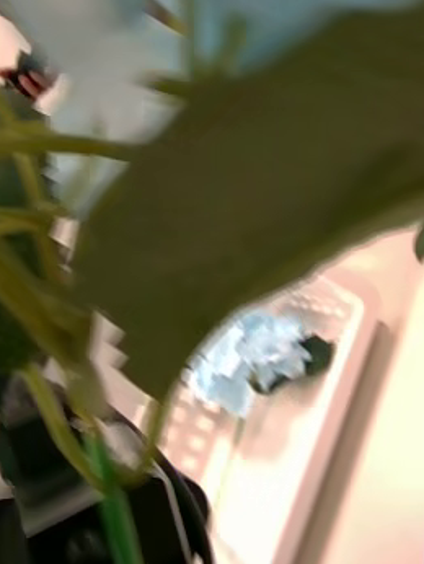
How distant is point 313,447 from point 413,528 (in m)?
0.112

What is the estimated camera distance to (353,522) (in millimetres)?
567

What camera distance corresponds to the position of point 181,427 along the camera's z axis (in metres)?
0.829

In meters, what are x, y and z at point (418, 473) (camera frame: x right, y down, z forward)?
(0.161, 0.148, 0.522)

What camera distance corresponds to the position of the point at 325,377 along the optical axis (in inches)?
26.38

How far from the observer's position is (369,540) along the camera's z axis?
545 millimetres

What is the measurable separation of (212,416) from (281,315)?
15.7 cm

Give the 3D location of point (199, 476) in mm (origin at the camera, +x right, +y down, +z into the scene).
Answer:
(-15, 239, 829)

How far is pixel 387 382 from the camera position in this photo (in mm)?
594

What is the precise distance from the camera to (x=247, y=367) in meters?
0.759

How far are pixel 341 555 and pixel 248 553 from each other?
144 millimetres

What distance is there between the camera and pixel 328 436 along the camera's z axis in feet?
1.960

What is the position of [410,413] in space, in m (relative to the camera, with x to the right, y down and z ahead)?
(0.166, 0.108, 0.553)

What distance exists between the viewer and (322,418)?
0.595m

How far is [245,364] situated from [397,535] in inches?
11.03

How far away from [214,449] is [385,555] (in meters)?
0.330

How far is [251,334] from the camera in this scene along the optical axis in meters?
0.778
